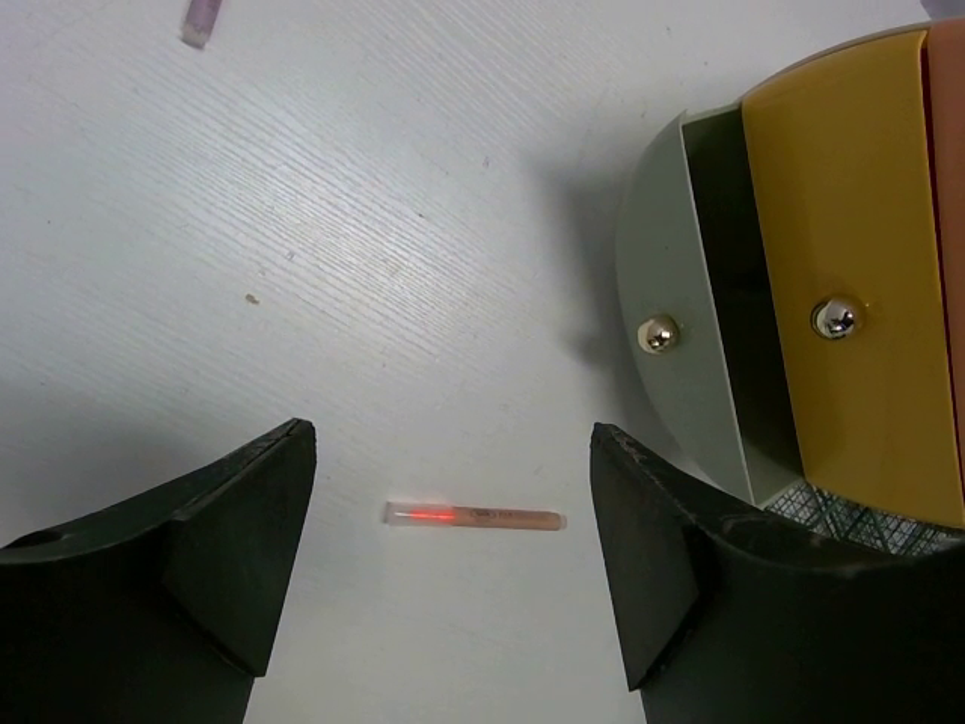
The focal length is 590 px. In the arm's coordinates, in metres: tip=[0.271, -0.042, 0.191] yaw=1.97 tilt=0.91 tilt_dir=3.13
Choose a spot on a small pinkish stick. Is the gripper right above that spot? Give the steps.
Small pinkish stick: pixel (196, 33)
Where the gripper would land: (306, 375)
Offset right in the picture ≈ -0.050 m
Offset up in the picture ≈ 0.164 m
Picture right, in the arm's axes = (cos(yaw), sin(yaw)) = (cos(1.97), sin(1.97)) = (-0.389, 0.921)
Picture up, in the arm's axes = (-sin(yaw), cos(yaw)) = (-0.921, -0.389)
Move = offset right × picture right + offset up × picture up = -0.050 × (-0.389, 0.921) + 0.164 × (-0.921, -0.389) = (-0.132, -0.110) m
Target = tip + move = (0.271, -0.042) + (-0.132, -0.110) = (0.139, -0.152) m
Distance to move = √((-0.132)² + (-0.110)²) = 0.172 m
Lined up (within 0.02 m)? 0.172 ≥ 0.02, so no
